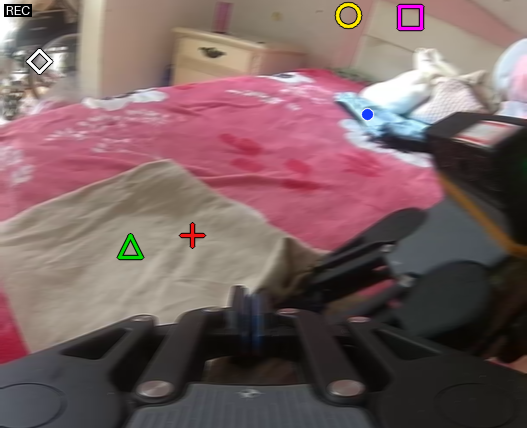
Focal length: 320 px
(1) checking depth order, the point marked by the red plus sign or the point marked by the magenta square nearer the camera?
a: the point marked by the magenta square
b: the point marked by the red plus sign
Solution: b
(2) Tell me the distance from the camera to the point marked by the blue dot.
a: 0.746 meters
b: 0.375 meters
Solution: a
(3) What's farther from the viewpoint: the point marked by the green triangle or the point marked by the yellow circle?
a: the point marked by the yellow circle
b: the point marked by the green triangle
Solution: a
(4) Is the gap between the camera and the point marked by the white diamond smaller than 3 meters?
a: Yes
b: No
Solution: a
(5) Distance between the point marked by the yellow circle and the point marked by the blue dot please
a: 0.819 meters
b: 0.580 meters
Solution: a
